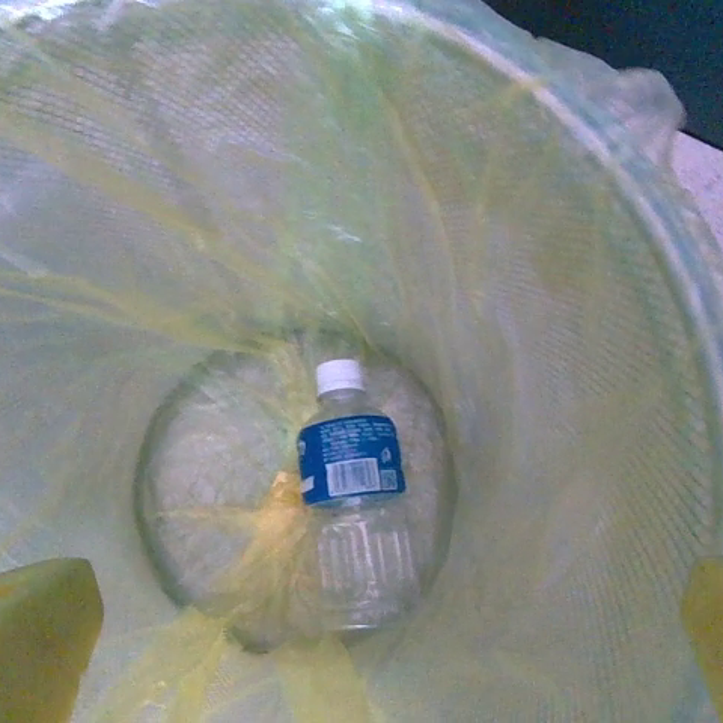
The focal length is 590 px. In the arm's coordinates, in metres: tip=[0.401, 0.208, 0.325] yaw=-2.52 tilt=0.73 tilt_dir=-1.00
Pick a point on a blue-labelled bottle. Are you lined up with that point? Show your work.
Blue-labelled bottle: pixel (351, 505)
Going straight down, the gripper lands at: (368, 547)
Gap right in the picture ≈ -0.009 m
Gap up in the picture ≈ 0.024 m
Picture right, in the arm's axes = (cos(yaw), sin(yaw)) = (cos(-2.52), sin(-2.52)) = (-0.813, -0.582)
Picture up, in the arm's axes = (-sin(yaw), cos(yaw)) = (0.582, -0.813)
Move = gap right × picture right + gap up × picture up = -0.009 × (-0.813, -0.582) + 0.024 × (0.582, -0.813) = (0.021, -0.014) m
Goal = tip + move = (0.401, 0.208) + (0.021, -0.014) = (0.422, 0.194) m
Length of the move = √(0.021² + (-0.014)²) = 0.025 m
Lined up (within 0.02 m)? 0.025 ≥ 0.02, so no
